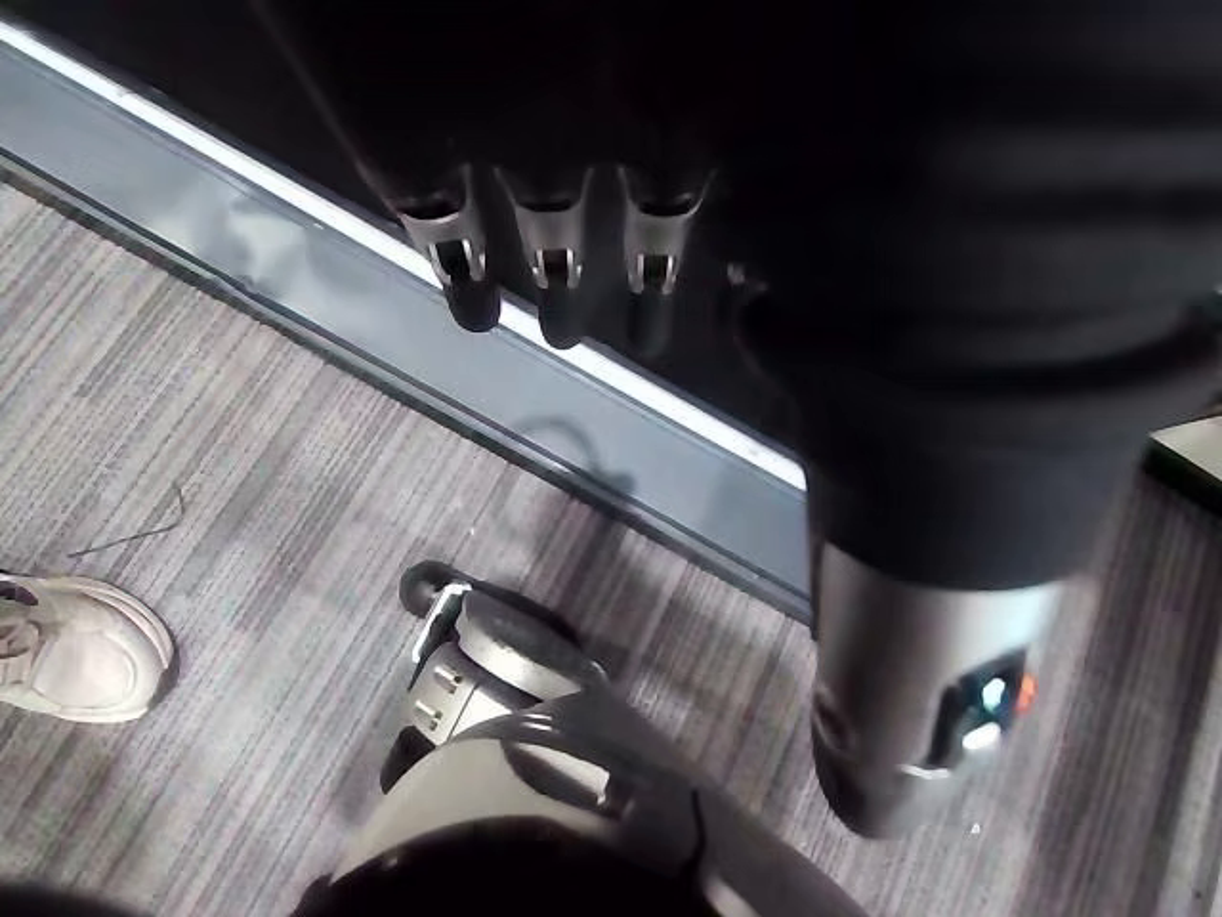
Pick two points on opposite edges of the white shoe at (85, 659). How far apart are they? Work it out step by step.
Physical size ~ 12.1 cm
Endpoints: (84, 720), (87, 579)
Size in pixels = sqrt((87 - 84)**2 + (720 - 579)**2) = 141 px
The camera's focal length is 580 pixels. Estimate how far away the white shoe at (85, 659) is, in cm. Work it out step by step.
Depth = focal length * physical size / size in pixels = 580 * 12.1 / 141 = 49.8 cm
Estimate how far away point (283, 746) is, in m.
0.512
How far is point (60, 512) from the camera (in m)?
0.522
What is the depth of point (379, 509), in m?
0.560
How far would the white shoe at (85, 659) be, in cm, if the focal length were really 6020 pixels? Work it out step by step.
Depth = focal length * physical size / size in pixels = 6020 * 12.1 / 141 = 516.6 cm
